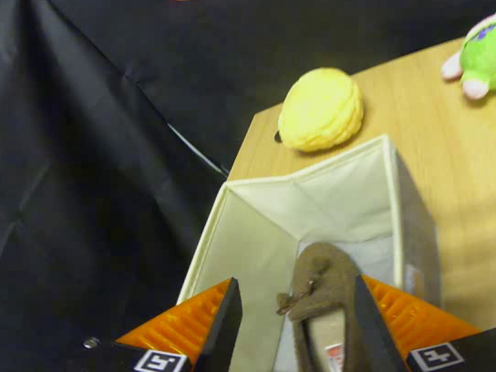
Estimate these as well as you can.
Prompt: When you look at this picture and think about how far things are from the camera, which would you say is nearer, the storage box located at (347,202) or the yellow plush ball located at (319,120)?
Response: storage box

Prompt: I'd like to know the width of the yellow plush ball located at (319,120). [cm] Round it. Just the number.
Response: 14

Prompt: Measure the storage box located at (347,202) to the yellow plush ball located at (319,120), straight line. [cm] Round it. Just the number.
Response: 22

